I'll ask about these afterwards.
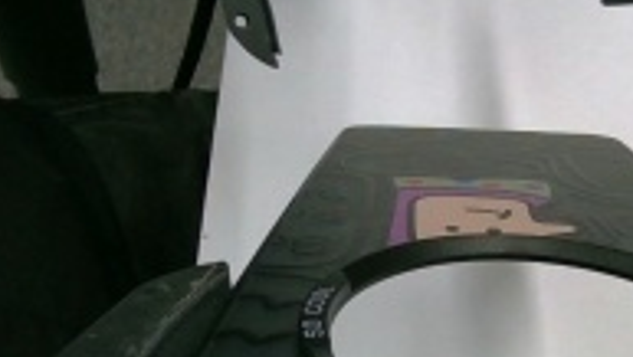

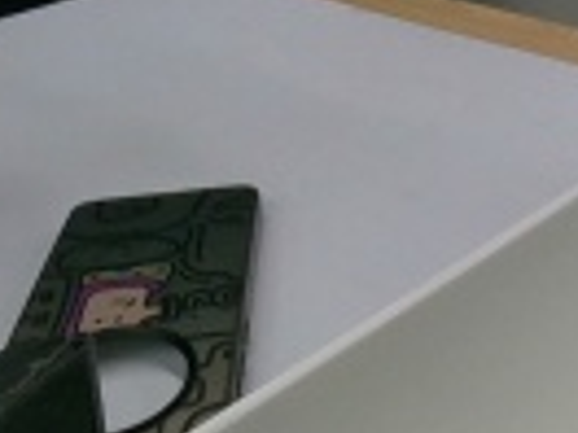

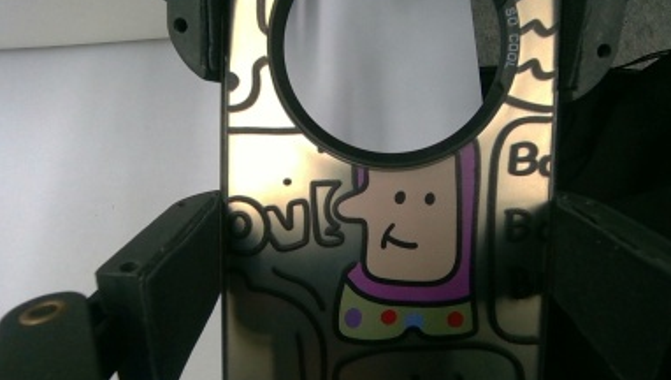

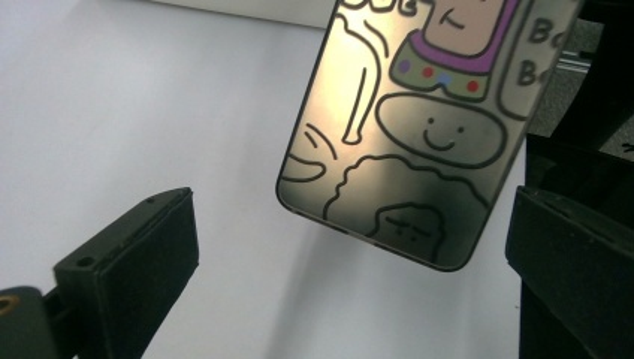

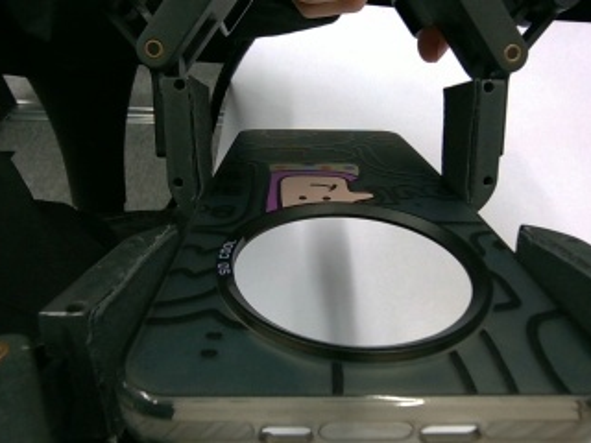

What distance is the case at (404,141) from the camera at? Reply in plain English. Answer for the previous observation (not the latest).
That's 119 mm.
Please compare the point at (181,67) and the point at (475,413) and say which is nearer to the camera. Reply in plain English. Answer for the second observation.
That would be the point at (475,413).
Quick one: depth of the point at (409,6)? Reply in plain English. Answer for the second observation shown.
About 685 mm.
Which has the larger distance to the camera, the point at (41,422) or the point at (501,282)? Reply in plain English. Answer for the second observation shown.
My answer is the point at (501,282).
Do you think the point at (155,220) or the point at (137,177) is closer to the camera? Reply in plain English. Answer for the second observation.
The closer one is the point at (155,220).
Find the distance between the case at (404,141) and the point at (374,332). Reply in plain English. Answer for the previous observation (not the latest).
That's roughly 101 mm.
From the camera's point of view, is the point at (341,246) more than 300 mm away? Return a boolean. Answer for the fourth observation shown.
False
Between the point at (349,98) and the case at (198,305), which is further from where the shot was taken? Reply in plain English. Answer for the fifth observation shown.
The farther one is the point at (349,98).
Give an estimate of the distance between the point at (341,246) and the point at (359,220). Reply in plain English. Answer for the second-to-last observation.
That's roughly 62 mm.
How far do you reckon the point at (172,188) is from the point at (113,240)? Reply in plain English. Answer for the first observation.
Looks like 53 mm.
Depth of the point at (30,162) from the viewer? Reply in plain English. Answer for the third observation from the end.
Close to 214 mm.
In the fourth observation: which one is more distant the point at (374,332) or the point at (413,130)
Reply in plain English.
The point at (374,332) is the more distant one.
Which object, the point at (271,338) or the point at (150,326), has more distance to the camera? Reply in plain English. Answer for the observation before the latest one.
The point at (271,338) is more distant.
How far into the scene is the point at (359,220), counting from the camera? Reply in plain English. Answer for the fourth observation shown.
It's 125 mm away.
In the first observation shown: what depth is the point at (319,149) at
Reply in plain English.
Its depth is about 272 mm.
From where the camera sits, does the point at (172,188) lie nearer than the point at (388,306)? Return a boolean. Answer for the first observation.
False
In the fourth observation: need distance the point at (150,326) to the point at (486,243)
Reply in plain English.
Somewhere around 172 mm.
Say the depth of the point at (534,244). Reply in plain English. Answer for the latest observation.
It's roughly 80 mm from the lens.
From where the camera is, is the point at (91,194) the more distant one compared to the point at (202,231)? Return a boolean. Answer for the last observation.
True
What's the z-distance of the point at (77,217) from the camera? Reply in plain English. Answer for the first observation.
Approximately 352 mm.
